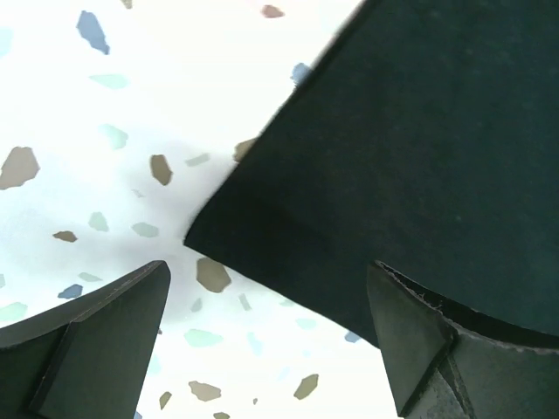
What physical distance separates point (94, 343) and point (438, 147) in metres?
0.174

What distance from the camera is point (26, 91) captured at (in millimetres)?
130

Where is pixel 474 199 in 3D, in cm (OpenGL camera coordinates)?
(10.9, 0.7, -19.4)

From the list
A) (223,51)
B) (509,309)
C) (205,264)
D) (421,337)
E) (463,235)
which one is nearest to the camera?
(421,337)

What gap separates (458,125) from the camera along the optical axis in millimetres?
178

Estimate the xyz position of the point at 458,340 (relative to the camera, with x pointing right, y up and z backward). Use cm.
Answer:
(3.7, -2.8, -7.3)

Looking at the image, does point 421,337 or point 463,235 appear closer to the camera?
point 421,337

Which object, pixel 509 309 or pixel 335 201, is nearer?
pixel 335 201

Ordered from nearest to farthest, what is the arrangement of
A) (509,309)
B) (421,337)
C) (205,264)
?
(421,337) → (205,264) → (509,309)

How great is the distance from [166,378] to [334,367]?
0.320 feet

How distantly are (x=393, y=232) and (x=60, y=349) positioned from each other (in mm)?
159

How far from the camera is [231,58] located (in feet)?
0.472

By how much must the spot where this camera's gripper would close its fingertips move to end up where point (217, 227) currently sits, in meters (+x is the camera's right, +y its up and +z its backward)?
(-0.024, 0.017, -0.016)

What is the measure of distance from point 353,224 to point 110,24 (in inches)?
5.51

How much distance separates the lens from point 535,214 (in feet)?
0.682

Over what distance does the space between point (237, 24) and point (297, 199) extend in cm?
8.1

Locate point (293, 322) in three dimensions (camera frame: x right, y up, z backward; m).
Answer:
(0.004, -0.062, -0.191)

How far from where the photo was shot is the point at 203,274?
17.0cm

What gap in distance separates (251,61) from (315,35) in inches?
1.21

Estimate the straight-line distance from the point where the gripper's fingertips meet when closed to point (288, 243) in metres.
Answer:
0.030

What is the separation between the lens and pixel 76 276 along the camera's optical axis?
0.155 meters

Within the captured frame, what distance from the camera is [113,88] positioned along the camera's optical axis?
0.137 m

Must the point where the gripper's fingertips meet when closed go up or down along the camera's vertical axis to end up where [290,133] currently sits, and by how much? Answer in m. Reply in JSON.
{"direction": "up", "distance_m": 0.061}

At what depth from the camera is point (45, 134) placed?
5.34 inches

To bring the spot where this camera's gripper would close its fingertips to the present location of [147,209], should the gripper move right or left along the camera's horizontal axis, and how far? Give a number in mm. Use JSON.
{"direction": "left", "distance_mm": 54}

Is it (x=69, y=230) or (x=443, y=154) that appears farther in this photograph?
(x=443, y=154)

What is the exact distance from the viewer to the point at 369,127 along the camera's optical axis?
0.167 metres
